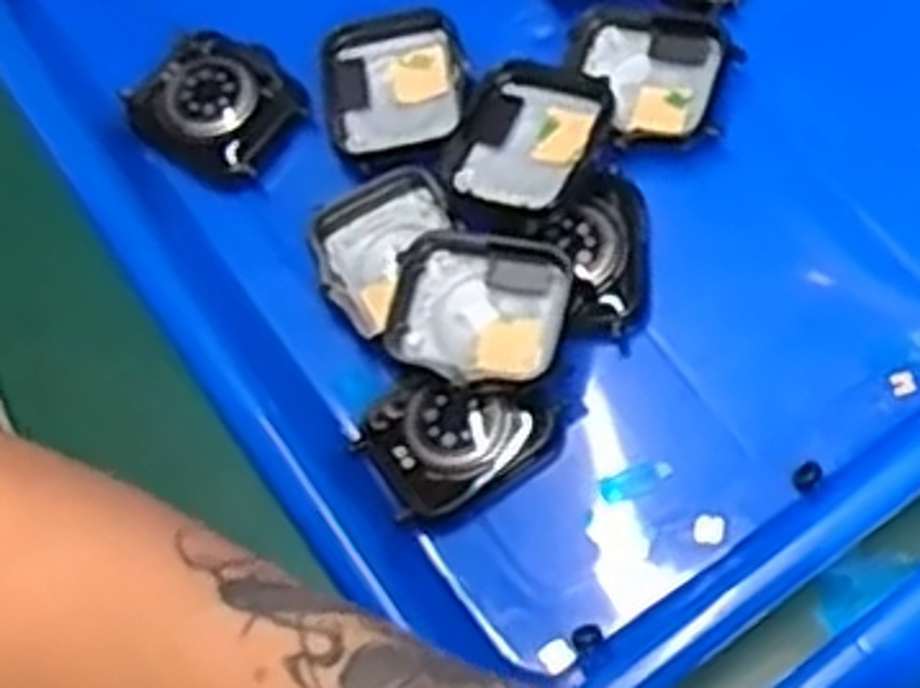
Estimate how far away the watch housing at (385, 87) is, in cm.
39.6
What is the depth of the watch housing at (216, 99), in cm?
39.6
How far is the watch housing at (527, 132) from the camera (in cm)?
37.2
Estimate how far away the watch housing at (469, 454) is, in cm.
35.3
